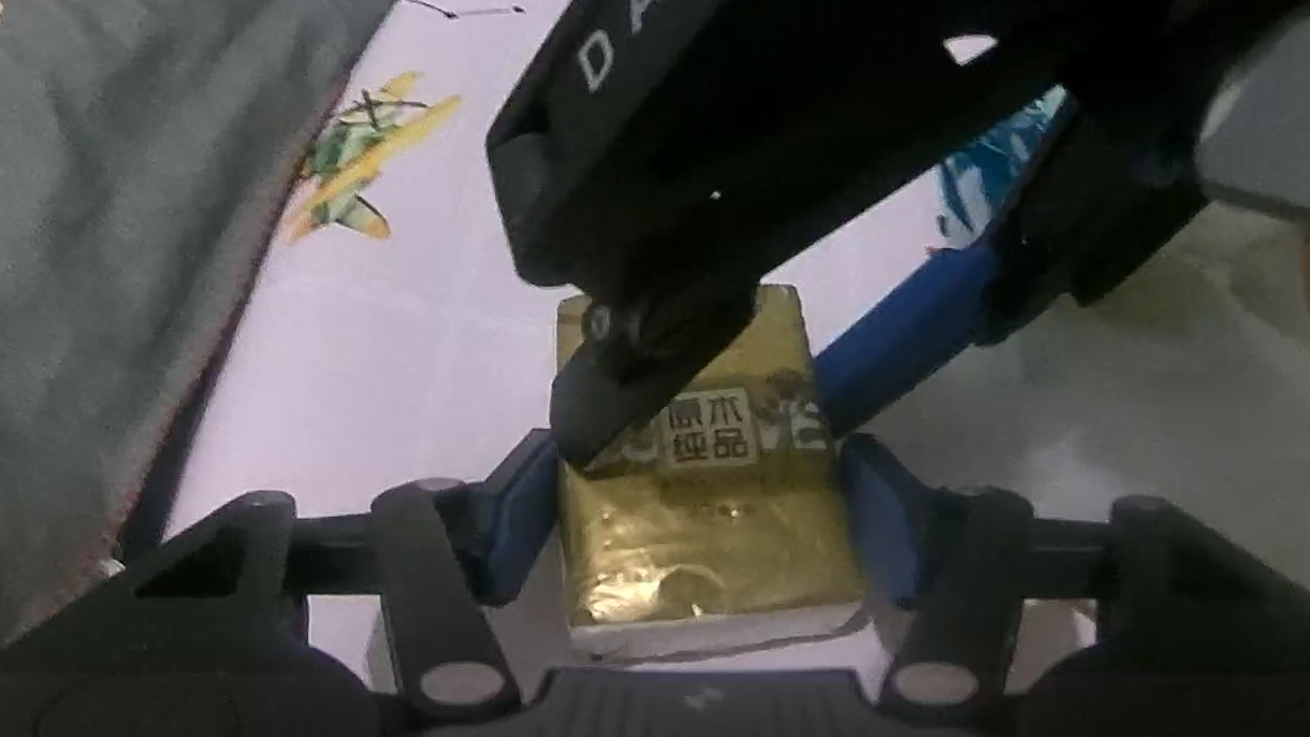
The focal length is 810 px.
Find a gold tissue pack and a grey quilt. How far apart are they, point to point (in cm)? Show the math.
Gold tissue pack: at (707, 532), depth ≈ 12.4 cm
Grey quilt: at (57, 206), depth ≈ 14.7 cm
Offset in the image plane ≈ 16.6 cm
Depth offset = 14.7 - 12.4 = 2.3 cm
Distance = √(offset in the image plane² + depth offset²) = √(16.6² + 2.3²) = 16.8 cm
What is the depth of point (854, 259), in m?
0.215
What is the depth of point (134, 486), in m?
0.135
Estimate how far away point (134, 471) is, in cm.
13.6
